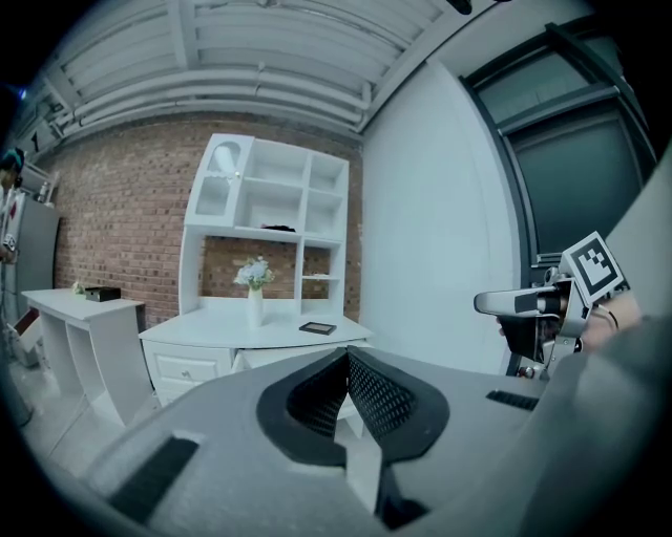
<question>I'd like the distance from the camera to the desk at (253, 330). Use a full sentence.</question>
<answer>The z-distance from the camera to the desk at (253, 330) is 62.6 centimeters.</answer>
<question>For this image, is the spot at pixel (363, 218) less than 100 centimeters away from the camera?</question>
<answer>no</answer>
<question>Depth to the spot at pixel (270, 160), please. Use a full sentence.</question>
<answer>The camera depth at the spot at pixel (270, 160) is 103.0 centimeters.</answer>
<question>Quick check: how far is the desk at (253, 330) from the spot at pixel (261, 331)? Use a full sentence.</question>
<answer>Measured point to point, the desk at (253, 330) and the spot at pixel (261, 331) are 4.0 centimeters apart.</answer>
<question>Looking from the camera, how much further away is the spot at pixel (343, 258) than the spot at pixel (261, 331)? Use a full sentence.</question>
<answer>Along the optical axis, the spot at pixel (343, 258) is offset behind the spot at pixel (261, 331) by 42.4 centimeters.</answer>
